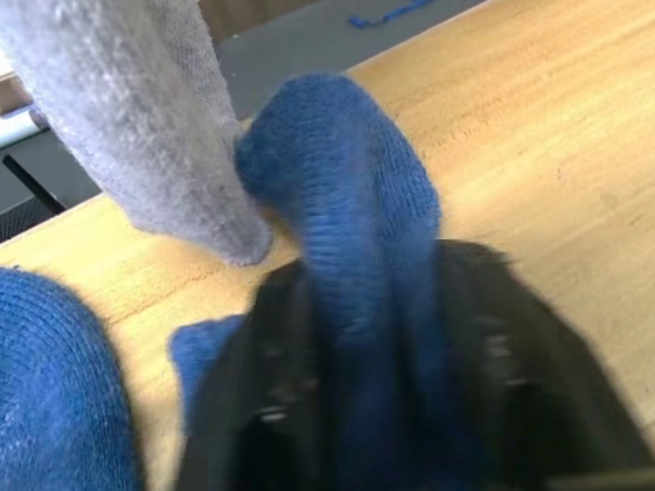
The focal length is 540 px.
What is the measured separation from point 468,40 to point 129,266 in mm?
107

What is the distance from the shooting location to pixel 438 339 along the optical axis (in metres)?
0.09

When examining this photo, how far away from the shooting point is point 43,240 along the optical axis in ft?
0.45

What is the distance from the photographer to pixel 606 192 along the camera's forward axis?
0.396ft

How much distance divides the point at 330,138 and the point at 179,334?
46mm

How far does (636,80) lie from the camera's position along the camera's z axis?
0.13 meters

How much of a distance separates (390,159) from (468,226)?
29 mm

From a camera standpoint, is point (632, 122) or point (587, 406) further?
point (632, 122)

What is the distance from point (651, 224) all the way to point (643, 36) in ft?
0.19

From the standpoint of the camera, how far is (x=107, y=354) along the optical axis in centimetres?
11.2

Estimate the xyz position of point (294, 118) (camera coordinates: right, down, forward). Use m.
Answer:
(-0.006, -0.024, 0.103)

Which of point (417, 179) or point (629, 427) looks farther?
point (417, 179)

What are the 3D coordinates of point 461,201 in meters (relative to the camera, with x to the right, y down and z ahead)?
(0.032, -0.010, 0.125)

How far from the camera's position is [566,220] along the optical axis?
4.68 inches

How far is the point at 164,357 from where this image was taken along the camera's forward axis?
121mm

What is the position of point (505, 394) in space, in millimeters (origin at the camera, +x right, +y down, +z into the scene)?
(23, 20, 70)

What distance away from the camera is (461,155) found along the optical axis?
130 millimetres

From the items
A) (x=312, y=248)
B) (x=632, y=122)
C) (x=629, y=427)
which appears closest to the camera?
(x=629, y=427)

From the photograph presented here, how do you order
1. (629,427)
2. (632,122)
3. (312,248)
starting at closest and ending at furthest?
(629,427)
(312,248)
(632,122)

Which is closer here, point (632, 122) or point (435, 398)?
point (435, 398)

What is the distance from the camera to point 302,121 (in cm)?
10.2

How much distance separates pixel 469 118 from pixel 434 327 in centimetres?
6.9
